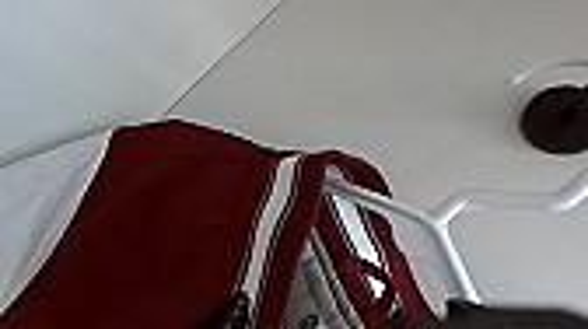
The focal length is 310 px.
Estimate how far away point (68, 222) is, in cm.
25.7
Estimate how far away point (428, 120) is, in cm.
23.2
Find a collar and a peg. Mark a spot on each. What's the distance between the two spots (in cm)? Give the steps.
Collar: pixel (288, 201), depth ≈ 17.9 cm
Peg: pixel (554, 117), depth ≈ 19.7 cm
Offset in the image plane ≈ 17.6 cm
Depth offset = 19.7 − 17.9 = 1.8 cm
Straight-line distance = √(offset in the image plane² + depth offset²) = √(17.6² + 1.8²) = 17.7 cm
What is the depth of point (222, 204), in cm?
21.2
